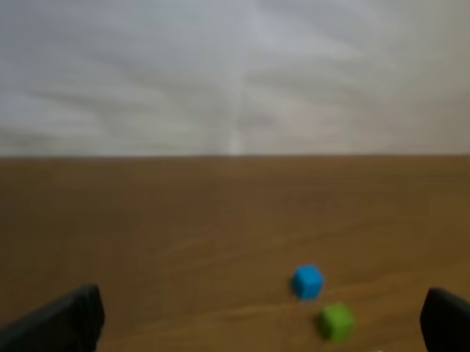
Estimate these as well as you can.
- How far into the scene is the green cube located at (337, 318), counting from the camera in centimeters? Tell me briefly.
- The green cube located at (337, 318) is at a depth of 35 centimeters.
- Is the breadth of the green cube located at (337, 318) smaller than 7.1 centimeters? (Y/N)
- Y
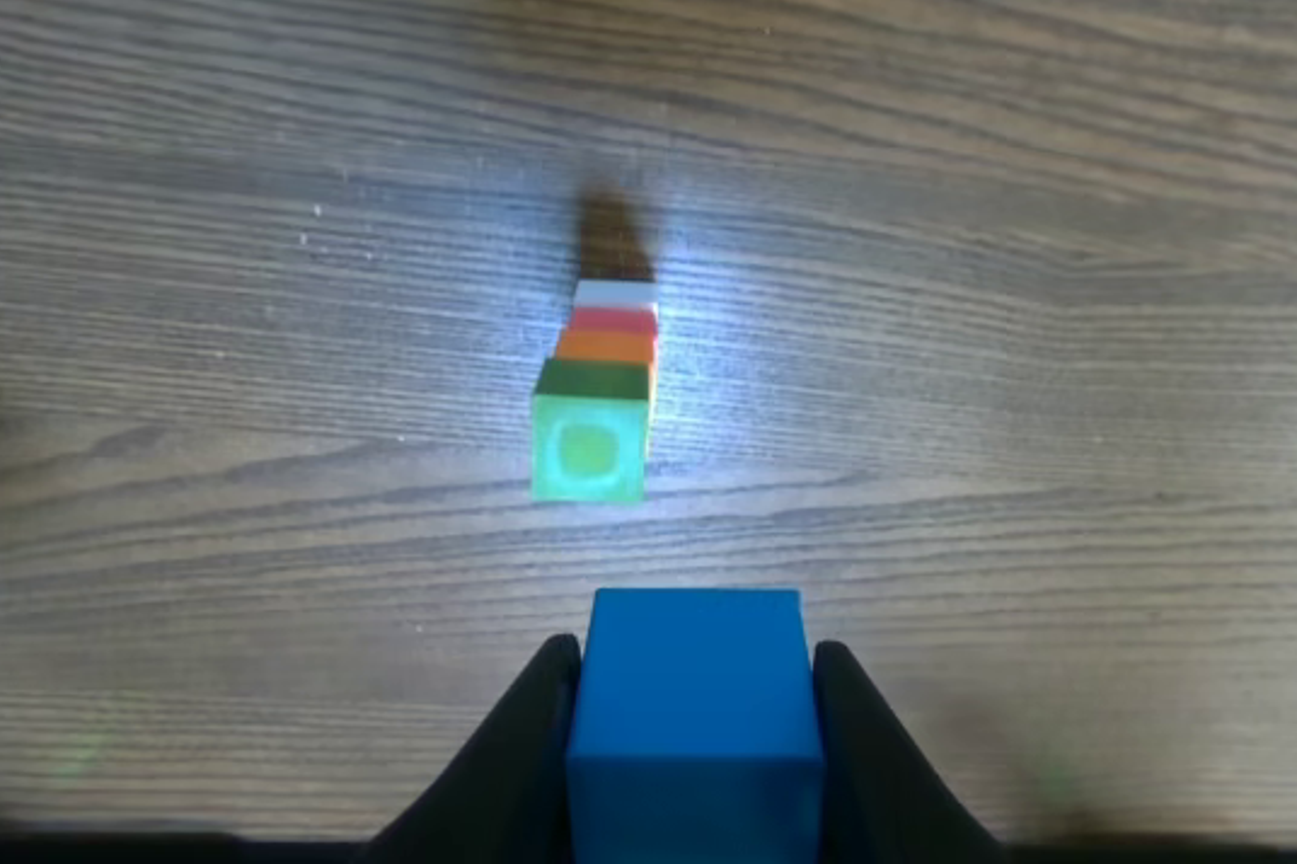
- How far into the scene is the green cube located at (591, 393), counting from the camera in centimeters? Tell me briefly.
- The green cube located at (591, 393) is at a depth of 18 centimeters.
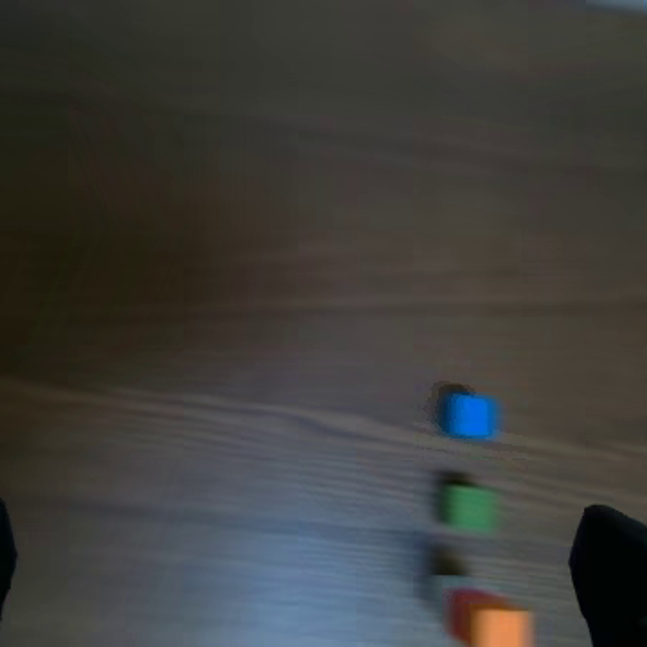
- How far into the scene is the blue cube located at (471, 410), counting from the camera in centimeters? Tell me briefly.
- The blue cube located at (471, 410) is at a depth of 39 centimeters.
